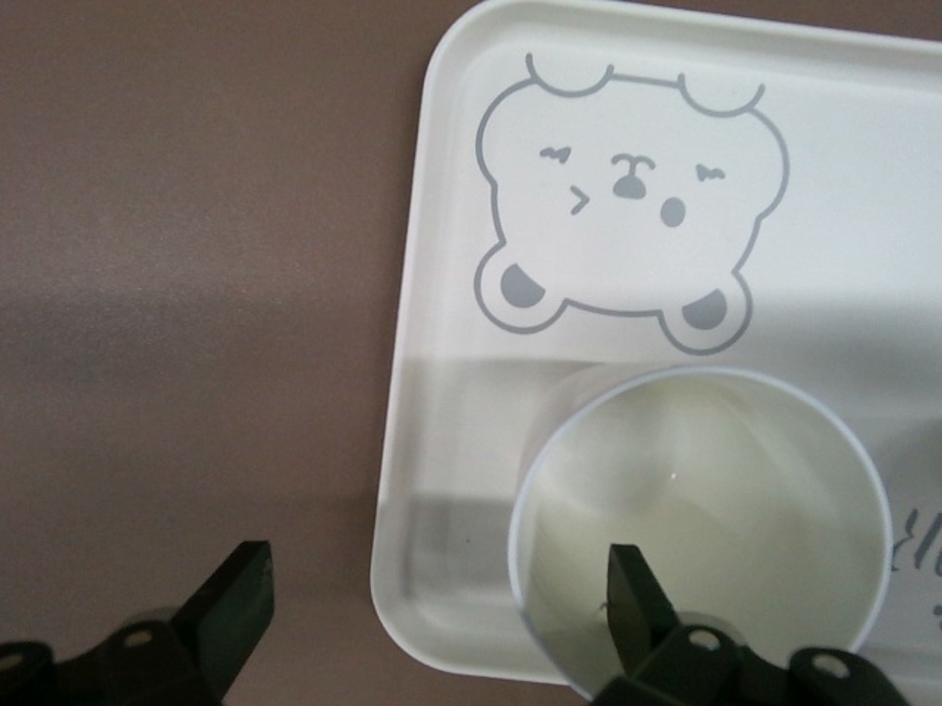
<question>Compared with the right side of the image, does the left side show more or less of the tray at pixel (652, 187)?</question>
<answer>less</answer>
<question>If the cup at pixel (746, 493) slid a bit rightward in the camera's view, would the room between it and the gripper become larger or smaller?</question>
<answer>larger</answer>
